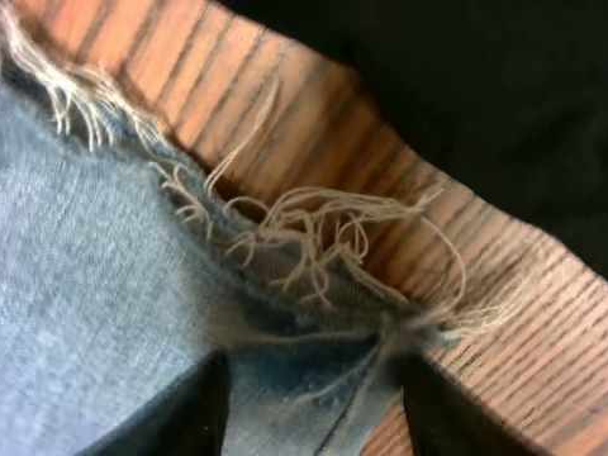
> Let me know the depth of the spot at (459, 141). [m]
About 0.070 meters.
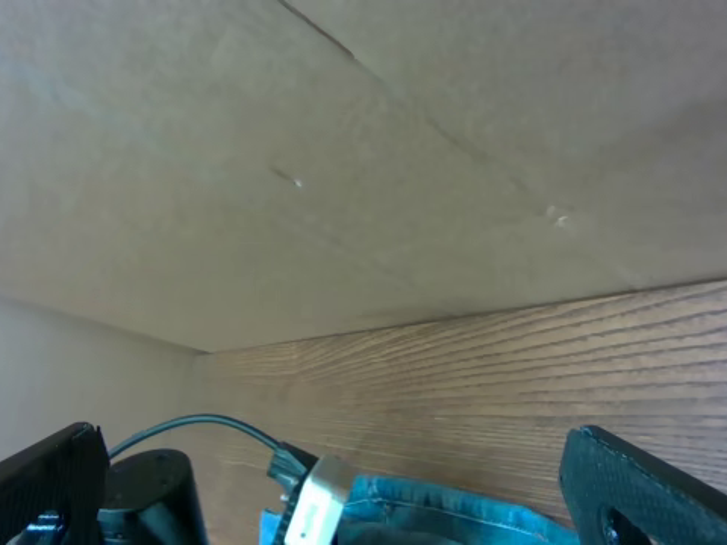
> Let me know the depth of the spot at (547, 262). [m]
About 0.306 meters.
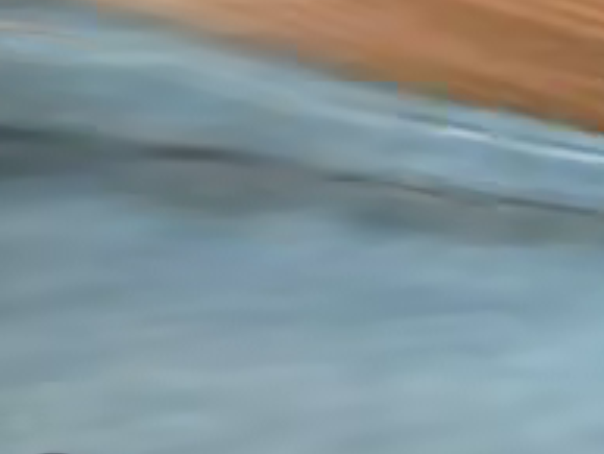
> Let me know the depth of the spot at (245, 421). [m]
About 0.241 meters.
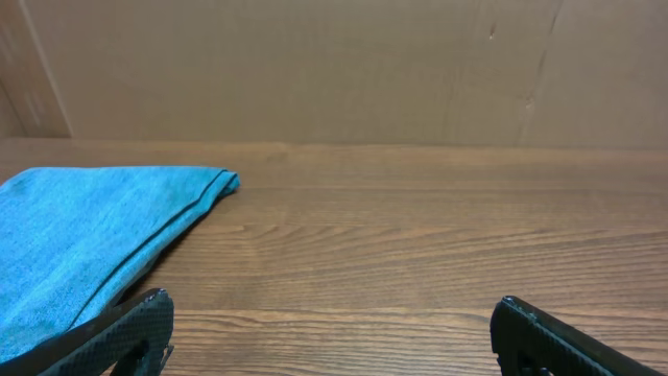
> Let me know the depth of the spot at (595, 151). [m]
About 0.626 meters.
